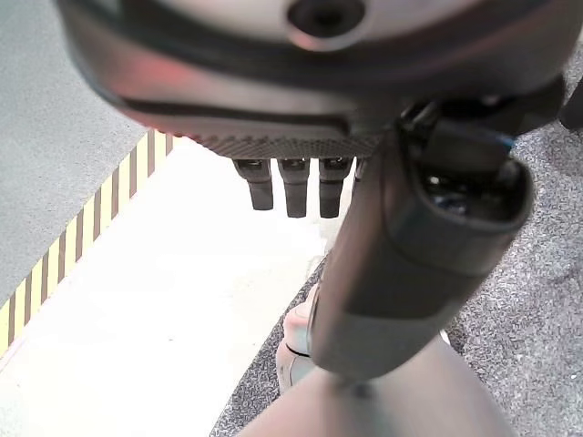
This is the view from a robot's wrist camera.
### distance camera the surface at 201,269
Use millimeters.
around 561 mm

### Taking 120 mm as the threshold, is the surface at 455,176 beyond it from the camera?
no

### whats closer to the camera the surface at 63,327 or the surface at 531,364
the surface at 531,364

### What's the camera's distance to the surface at 282,310, in millimeters?
around 531 mm

### Is the surface at 272,93 less than 80 mm away from where the picture was taken?
yes

### From where this photo was taken, how far away is the surface at 397,295, in millimeters?
around 67 mm

### How far is the surface at 282,310 from the surface at 272,93, in millimeters?
around 512 mm

